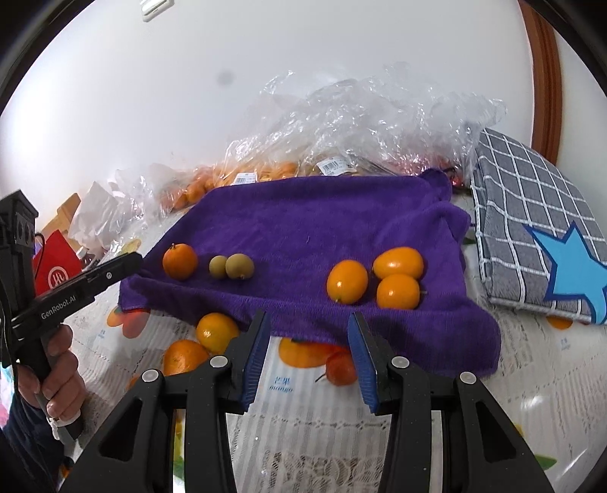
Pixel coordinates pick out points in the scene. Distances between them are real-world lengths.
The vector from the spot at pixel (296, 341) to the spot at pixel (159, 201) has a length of 38 cm.
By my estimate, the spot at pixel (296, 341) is 17 cm from the camera.
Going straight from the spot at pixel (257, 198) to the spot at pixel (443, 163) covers 28 cm.
